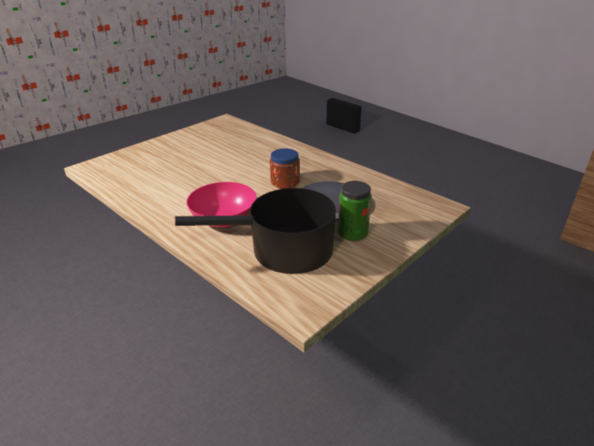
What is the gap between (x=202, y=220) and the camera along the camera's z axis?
101.6cm

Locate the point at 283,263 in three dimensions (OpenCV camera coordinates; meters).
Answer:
(-0.031, 0.091, 1.049)

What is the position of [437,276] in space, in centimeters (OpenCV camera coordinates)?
(69.7, 26.6, 230.6)

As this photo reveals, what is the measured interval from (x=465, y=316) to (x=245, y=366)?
1.00m

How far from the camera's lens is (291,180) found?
137.7 cm

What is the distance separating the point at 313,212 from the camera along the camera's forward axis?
3.879ft

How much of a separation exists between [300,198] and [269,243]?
0.19 m

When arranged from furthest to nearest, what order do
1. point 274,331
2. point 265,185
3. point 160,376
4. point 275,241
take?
point 274,331, point 160,376, point 265,185, point 275,241

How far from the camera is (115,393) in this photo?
176.0 cm

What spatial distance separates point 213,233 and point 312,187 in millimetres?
338

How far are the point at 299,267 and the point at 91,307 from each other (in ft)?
4.85

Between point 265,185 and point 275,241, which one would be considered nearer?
point 275,241

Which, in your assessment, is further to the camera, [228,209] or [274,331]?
[274,331]

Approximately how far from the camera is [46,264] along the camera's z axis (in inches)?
95.23

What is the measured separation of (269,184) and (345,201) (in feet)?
1.22

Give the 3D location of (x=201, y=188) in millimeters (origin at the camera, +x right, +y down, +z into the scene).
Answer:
(-262, -95, 1281)

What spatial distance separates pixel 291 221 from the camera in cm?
121.3

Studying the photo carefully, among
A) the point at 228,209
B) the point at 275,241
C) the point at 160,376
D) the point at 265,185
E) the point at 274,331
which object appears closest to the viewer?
the point at 275,241

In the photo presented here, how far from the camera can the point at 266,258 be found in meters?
1.06

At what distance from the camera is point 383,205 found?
1310 mm

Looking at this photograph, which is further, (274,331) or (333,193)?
(274,331)

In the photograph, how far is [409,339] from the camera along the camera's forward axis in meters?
1.97

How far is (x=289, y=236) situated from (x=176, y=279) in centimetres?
145.0
